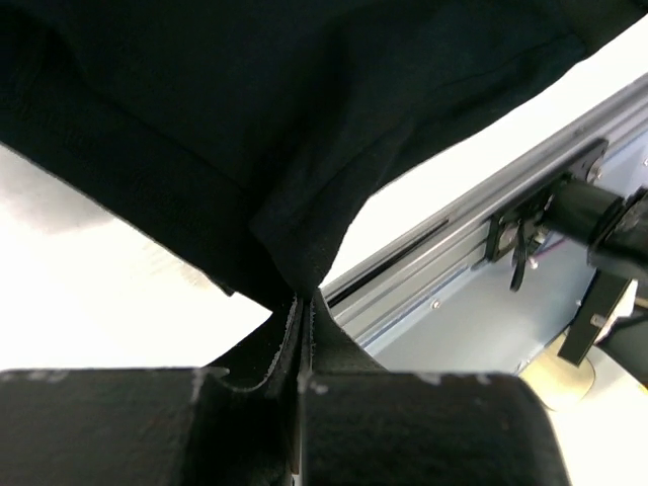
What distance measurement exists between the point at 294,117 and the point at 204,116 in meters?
0.040

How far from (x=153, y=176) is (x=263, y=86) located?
0.057 meters

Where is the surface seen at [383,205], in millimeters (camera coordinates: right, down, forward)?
(42, -29, 276)

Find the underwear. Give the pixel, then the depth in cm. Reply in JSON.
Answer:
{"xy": [253, 123], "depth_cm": 16.7}

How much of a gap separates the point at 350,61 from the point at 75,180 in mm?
121

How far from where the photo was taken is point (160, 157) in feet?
0.503

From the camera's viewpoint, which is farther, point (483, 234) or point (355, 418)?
point (483, 234)

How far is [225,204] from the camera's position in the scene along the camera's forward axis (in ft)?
0.551

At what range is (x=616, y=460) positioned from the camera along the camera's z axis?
6.565 ft

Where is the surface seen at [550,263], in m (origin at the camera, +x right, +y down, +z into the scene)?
(0.333, 0.024, 0.576)

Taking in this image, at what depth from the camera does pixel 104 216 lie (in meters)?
0.168

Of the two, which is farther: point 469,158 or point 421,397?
point 469,158

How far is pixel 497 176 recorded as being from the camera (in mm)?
355

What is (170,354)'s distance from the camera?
230 millimetres

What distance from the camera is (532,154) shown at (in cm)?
37.3

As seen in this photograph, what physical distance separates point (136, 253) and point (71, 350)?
0.058 meters

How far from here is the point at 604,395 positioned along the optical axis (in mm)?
2094

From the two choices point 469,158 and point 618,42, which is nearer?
point 469,158
